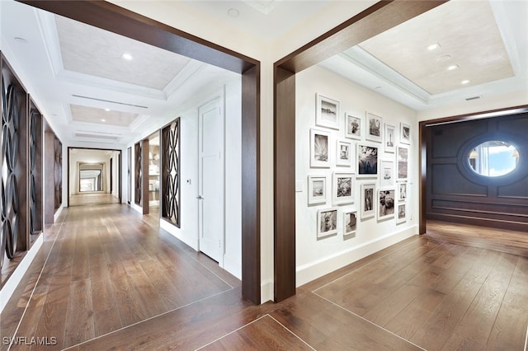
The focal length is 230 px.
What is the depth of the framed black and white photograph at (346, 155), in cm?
340.2
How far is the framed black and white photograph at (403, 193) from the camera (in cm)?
464.1
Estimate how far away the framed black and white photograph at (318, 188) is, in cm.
298.8
